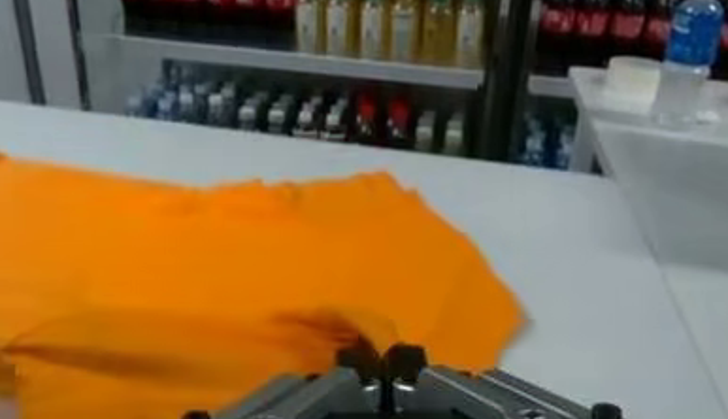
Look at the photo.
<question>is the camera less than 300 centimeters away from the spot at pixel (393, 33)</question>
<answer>yes</answer>
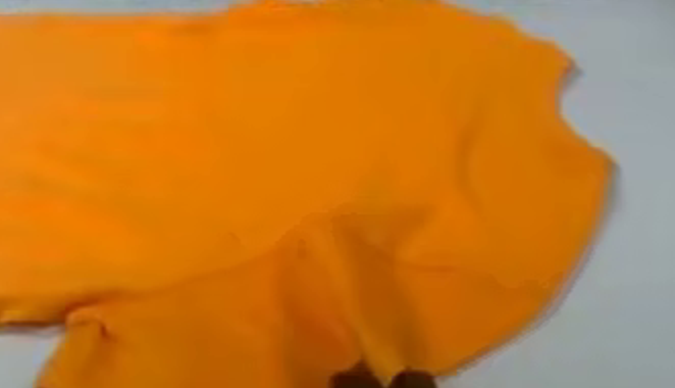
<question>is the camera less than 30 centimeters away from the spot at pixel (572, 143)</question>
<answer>no</answer>
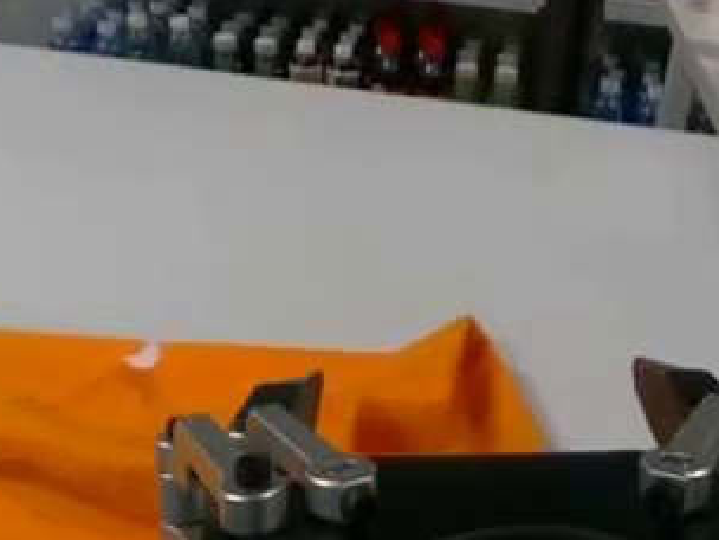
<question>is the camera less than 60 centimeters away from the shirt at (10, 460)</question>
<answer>yes</answer>
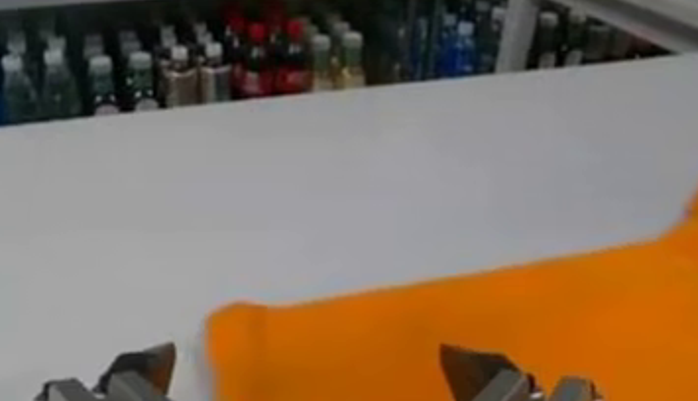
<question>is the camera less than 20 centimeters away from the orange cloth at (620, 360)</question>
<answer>no</answer>
